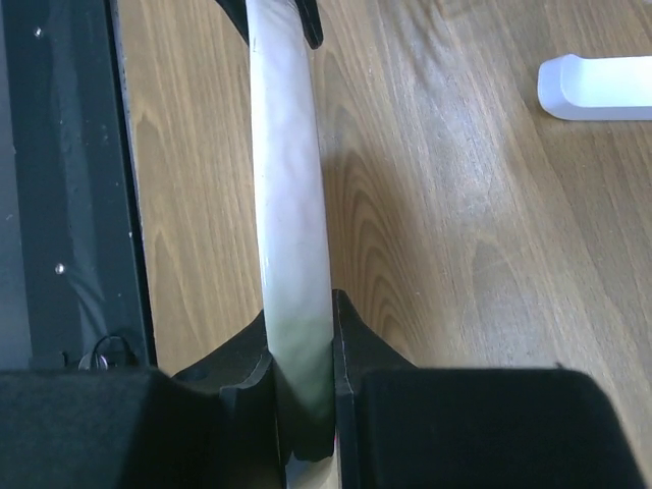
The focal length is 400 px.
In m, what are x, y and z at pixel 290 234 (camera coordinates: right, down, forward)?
(-0.008, -0.003, 0.086)

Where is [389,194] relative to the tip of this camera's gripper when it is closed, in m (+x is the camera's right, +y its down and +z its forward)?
(0.048, -0.055, 0.124)

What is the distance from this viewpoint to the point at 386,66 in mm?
283

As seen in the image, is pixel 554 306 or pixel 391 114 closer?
pixel 554 306

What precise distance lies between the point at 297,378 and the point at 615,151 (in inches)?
9.64

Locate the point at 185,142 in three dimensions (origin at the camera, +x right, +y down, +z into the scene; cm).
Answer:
(-11.8, -8.6, 32.9)

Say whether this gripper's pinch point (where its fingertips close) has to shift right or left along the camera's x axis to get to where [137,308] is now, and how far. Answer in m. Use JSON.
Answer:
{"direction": "left", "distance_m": 0.152}

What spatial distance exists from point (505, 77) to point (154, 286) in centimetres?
30.1

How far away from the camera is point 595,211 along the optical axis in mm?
235

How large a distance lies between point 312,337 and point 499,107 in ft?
0.76

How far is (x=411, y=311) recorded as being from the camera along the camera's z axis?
0.855 feet

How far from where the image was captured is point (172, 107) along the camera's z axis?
1.106ft

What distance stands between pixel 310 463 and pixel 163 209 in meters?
0.28

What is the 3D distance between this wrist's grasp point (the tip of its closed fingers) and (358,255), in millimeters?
130

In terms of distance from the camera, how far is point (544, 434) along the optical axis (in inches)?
1.19

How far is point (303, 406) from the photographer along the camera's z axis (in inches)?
3.53

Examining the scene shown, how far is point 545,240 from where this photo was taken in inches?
9.49

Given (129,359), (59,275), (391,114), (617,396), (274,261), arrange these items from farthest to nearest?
(59,275)
(129,359)
(391,114)
(617,396)
(274,261)

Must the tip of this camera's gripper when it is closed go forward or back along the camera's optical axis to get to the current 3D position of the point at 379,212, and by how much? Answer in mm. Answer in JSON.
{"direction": "forward", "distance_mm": 125}

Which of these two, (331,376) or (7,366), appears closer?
(331,376)

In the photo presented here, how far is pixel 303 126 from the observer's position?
9.1cm

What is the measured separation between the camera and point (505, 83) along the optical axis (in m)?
0.26

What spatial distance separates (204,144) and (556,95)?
0.822 ft

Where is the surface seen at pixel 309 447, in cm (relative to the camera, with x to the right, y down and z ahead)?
(-0.5, 4.6, 9.1)

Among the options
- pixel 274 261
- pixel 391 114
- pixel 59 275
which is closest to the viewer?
pixel 274 261

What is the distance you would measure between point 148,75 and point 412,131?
0.788 feet
